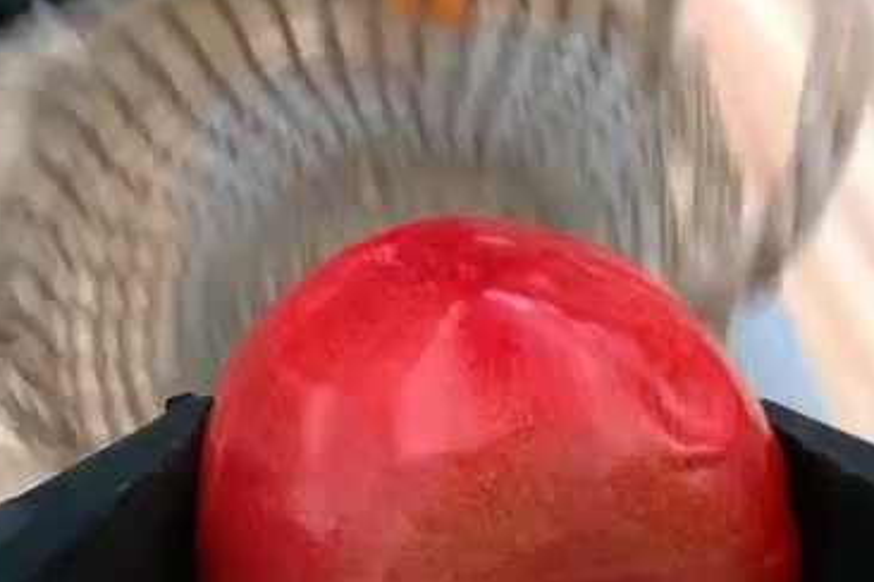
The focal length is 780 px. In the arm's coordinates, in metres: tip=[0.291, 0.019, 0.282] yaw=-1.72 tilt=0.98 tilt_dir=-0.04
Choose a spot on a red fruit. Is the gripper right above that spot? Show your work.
Red fruit: at (493, 485)
Going straight down, the gripper lands at: (489, 426)
Offset right in the picture ≈ 0.002 m
Offset up in the picture ≈ -0.020 m
Picture right, in the arm's axes = (cos(yaw), sin(yaw)) = (cos(-1.72), sin(-1.72)) = (-0.149, -0.989)
Picture up, in the arm's axes = (-sin(yaw), cos(yaw)) = (0.989, -0.149)
Move = offset right * picture right + offset up * picture up = 0.002 * (-0.149, -0.989) + (-0.020) * (0.989, -0.149) = (-0.020, 0.001) m
New position = tip + move = (0.291, 0.019) + (-0.020, 0.001) = (0.271, 0.020) m
Distance to move = sqrt((-0.020)^2 + 0.001^2) = 0.02002 m
Lined up (within 0.02 m)? 0.02002 >= 0.02, so no
